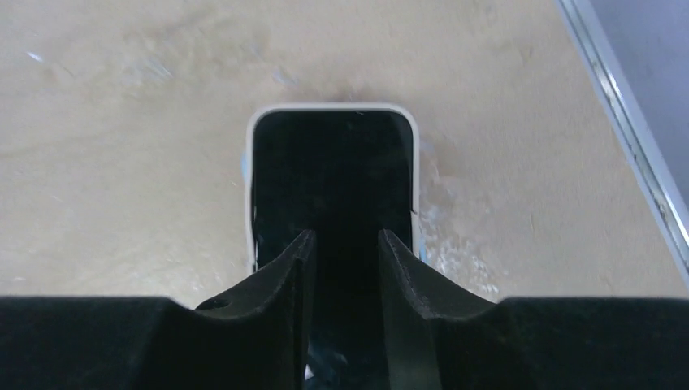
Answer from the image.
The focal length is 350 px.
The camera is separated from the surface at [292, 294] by 8.8 centimetres.
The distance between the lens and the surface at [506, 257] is 21.0 centimetres.
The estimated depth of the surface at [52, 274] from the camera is 19.5 centimetres.
